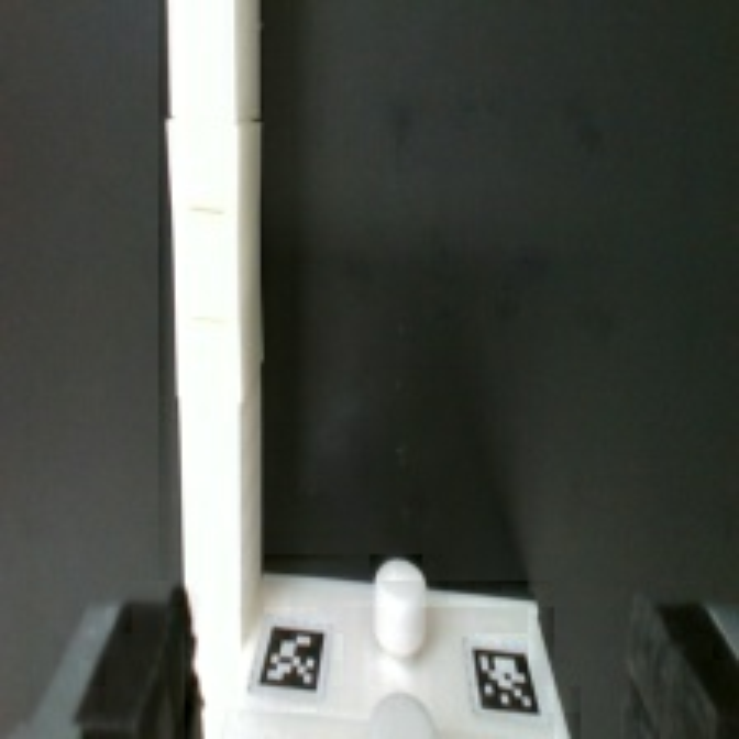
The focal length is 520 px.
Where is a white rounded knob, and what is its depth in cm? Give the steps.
Pixel: (397, 582)
Opposite edges: (374, 608), (423, 608)
Size in pixels = 423 − 374 = 49 px
Real size ≈ 1.8 cm
Distance from the camera = focal length × real size ÷ size in pixels = 520 × 1.8 ÷ 49 = 19.1 cm
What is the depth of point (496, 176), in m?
0.189
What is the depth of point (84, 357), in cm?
20.6
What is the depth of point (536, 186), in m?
0.190
